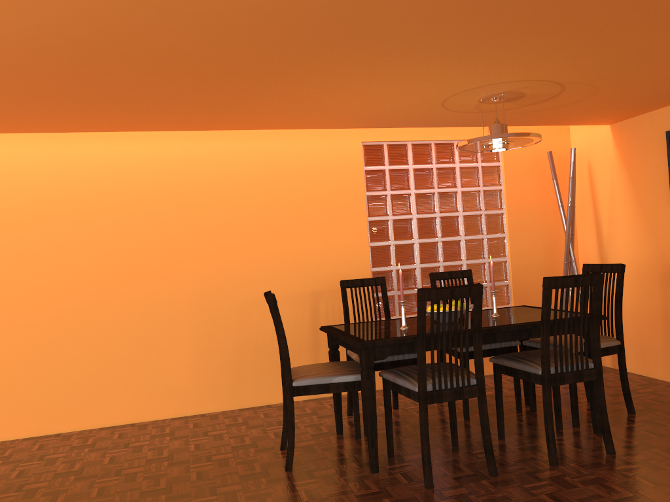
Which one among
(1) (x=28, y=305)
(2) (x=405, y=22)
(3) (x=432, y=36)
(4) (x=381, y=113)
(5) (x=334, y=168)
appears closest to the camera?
(2) (x=405, y=22)

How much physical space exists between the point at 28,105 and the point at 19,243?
117 centimetres

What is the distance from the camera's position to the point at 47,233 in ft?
11.4

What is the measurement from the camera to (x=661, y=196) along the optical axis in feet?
11.9

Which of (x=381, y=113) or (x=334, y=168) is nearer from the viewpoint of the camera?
(x=381, y=113)

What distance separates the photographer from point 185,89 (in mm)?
2496

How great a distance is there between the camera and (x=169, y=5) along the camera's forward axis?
1.68 metres

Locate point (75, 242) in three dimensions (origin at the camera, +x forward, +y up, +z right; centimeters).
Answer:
(352, 5, -157)

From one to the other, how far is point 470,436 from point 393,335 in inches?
29.4

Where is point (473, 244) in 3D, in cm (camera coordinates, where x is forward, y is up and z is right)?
(421, 5, 100)

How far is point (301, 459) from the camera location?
2741mm

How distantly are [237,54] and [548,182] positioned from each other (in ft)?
9.82

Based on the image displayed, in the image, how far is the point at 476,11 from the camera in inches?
73.8

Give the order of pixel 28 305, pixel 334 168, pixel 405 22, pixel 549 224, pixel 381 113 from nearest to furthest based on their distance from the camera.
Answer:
pixel 405 22, pixel 381 113, pixel 28 305, pixel 334 168, pixel 549 224

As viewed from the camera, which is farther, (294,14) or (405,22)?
(405,22)

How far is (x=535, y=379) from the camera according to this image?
2.56m

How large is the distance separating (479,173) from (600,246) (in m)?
1.02

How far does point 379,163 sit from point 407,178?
0.77 feet

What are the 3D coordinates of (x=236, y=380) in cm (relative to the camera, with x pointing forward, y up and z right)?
(375, -84, -64)

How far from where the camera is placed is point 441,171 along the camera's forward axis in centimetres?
416

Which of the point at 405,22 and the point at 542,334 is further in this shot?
the point at 542,334

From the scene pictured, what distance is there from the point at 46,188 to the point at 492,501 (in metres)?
2.97

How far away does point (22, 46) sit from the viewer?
6.23 feet
